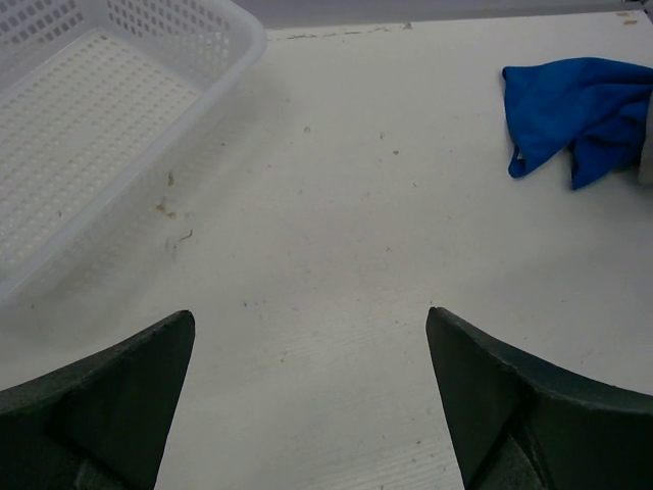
Would the hand remain short of the basket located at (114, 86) following a 10 centimeters forward move along its axis?
Yes.
On which side, left or right, of the fingers is the basket?
Left.
